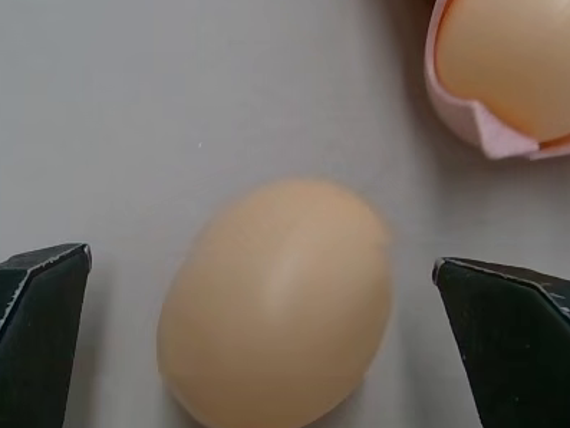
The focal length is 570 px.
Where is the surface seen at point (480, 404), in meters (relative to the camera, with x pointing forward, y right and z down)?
(0.091, 0.031, 0.030)

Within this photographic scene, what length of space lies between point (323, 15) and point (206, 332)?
9.7 cm

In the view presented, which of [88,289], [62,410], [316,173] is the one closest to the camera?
[62,410]

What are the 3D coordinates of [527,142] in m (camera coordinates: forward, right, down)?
(0.121, 0.049, -0.014)

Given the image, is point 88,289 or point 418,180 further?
point 418,180

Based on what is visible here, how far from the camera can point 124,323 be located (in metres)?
0.107

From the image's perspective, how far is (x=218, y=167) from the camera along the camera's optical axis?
0.126 meters

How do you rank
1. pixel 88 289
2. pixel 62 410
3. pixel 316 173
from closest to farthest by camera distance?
pixel 62 410 < pixel 88 289 < pixel 316 173

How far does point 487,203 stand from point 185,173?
0.230 feet

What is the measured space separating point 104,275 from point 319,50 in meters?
0.078

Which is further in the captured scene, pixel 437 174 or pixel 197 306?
pixel 437 174

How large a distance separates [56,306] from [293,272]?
36 millimetres

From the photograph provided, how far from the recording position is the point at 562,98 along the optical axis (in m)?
0.117

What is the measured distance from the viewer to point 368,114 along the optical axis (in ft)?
0.463

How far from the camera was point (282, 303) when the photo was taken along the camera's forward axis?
0.087 meters

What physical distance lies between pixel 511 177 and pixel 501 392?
0.071m

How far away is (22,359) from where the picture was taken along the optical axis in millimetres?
64

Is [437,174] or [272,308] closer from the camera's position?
[272,308]

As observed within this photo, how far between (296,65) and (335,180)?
0.032m

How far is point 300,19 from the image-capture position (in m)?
0.148

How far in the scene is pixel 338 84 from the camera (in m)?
0.143

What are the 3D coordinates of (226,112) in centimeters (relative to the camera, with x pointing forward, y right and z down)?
(13.2, -1.4, -2.4)

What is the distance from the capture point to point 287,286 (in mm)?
88
